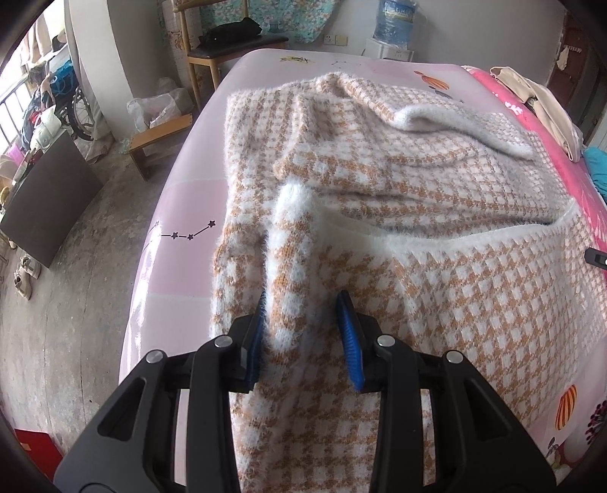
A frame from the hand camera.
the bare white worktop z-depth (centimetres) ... no bare white worktop in view
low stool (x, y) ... [159, 137]
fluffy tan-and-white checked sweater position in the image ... [417, 182]
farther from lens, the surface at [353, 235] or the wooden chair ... wooden chair
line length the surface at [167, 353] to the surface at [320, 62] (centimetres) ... 50.2
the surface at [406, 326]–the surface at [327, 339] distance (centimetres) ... 4.2
